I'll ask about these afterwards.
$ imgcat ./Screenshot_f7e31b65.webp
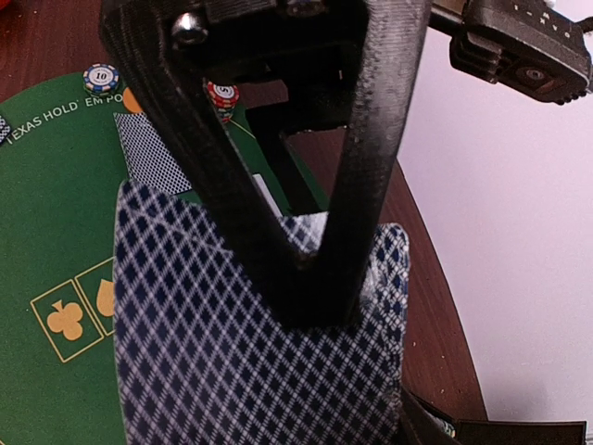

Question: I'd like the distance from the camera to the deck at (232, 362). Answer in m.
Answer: 0.051m.

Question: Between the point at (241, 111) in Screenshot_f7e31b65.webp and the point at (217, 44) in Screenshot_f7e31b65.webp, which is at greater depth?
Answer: The point at (241, 111) in Screenshot_f7e31b65.webp.

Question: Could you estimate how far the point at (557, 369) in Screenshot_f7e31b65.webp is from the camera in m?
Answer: 0.387m.

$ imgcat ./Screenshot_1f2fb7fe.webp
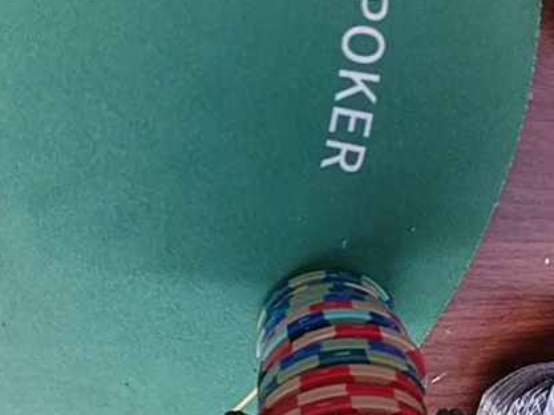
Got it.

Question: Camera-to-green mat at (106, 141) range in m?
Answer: 0.111m.

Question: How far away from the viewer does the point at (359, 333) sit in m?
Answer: 0.098m.

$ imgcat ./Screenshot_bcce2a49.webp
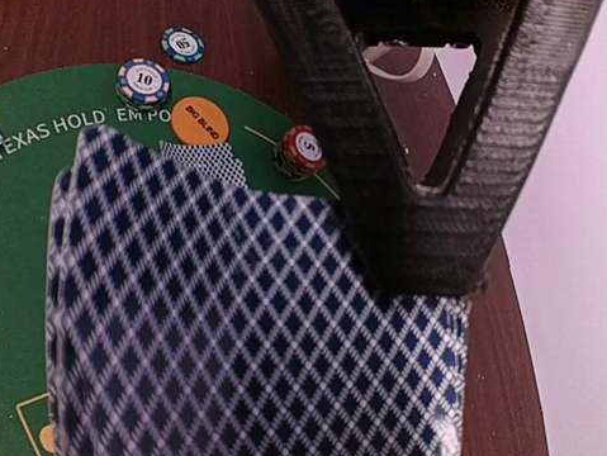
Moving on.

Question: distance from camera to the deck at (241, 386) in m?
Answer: 0.053m.

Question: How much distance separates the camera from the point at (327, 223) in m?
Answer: 0.066m.

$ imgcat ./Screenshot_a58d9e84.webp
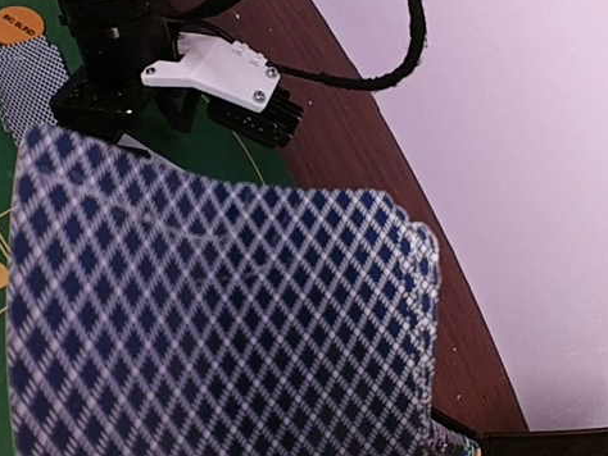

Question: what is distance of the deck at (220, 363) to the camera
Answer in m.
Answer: 0.056m.

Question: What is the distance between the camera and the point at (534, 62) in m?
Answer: 0.440m.

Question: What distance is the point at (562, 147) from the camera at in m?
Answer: 0.448m.

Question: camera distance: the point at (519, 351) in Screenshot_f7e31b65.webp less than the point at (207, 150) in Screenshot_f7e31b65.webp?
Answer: No.

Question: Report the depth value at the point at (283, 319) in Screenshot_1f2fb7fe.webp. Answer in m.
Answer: 0.109m.

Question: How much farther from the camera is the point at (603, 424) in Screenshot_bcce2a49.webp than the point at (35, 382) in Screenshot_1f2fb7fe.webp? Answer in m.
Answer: 0.287m.

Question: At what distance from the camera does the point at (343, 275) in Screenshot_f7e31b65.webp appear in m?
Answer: 0.060m.

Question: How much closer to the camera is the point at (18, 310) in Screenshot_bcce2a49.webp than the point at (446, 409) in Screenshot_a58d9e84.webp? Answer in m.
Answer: 0.241m.

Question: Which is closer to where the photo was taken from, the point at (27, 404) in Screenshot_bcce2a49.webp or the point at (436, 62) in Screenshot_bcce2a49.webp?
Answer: The point at (27, 404) in Screenshot_bcce2a49.webp.

